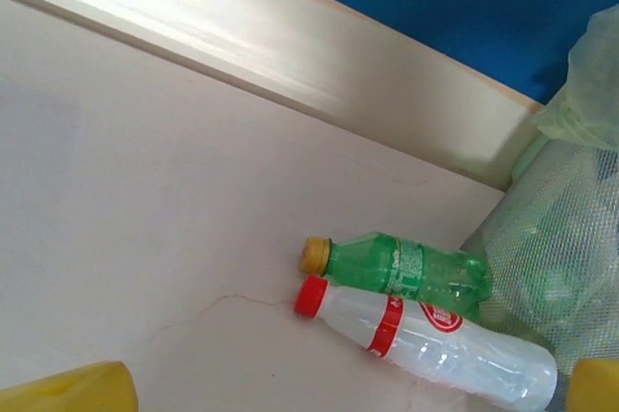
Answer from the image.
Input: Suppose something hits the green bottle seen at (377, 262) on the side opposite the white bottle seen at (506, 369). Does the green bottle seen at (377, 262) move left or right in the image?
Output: right
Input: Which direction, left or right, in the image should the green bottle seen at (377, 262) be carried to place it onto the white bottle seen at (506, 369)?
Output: right
